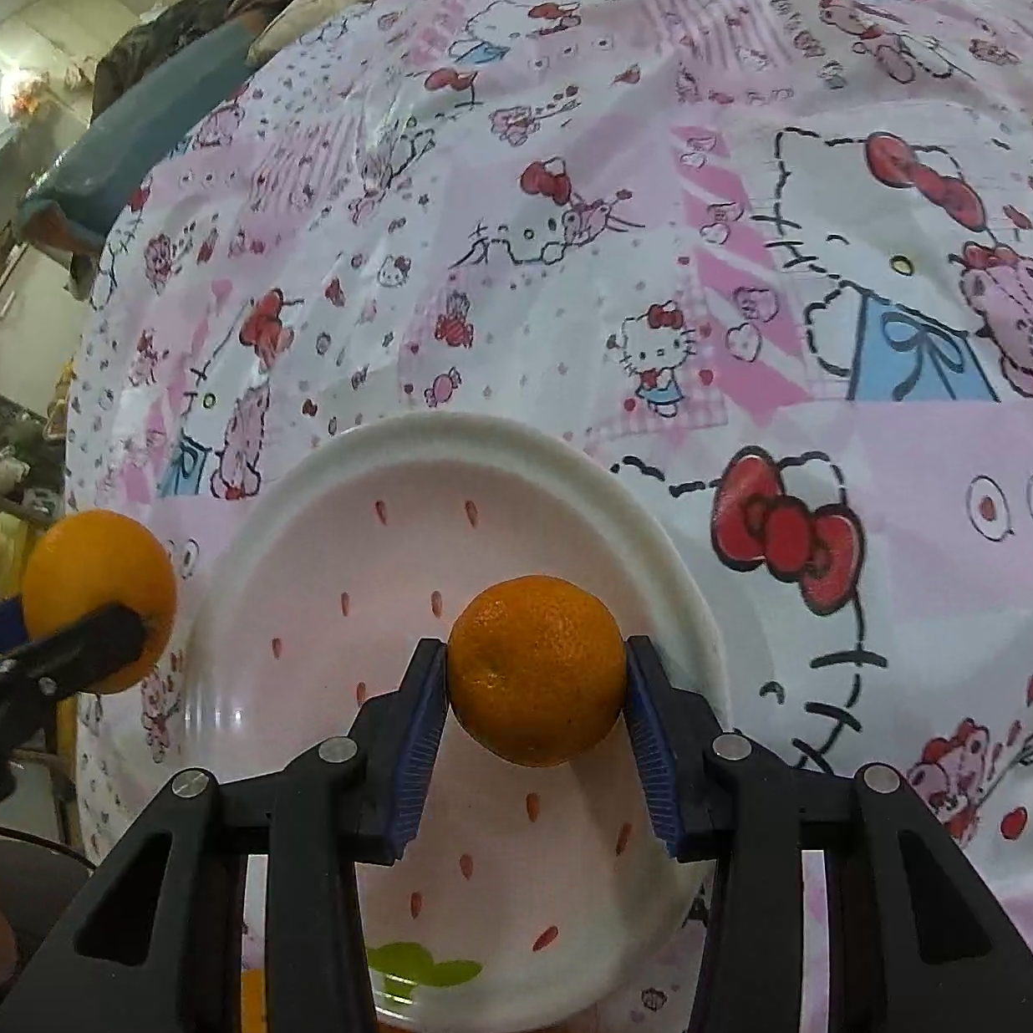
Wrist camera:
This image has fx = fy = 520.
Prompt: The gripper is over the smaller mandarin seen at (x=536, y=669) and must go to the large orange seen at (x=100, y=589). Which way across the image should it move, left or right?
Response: left

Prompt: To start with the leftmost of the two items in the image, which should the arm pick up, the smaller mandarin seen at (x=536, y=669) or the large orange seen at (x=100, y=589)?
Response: the large orange

